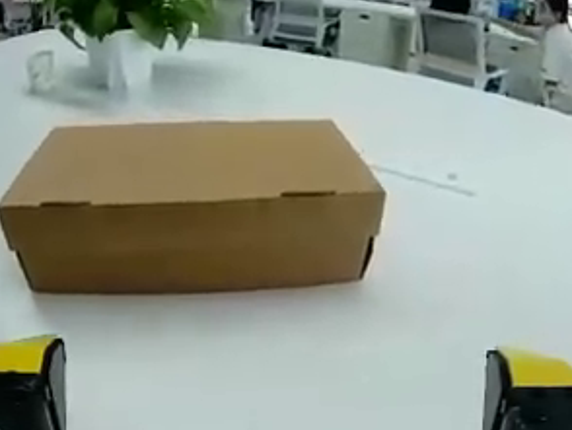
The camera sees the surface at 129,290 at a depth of three hundred seventeen millimetres.
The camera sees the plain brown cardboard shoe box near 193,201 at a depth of two hundred seventy-nine millimetres.
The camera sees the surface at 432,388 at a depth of two hundred sixty millimetres.
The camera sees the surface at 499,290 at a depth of three hundred forty-four millimetres.
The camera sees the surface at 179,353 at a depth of two hundred seventy-seven millimetres.
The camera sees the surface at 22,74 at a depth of eight hundred eighty-one millimetres.
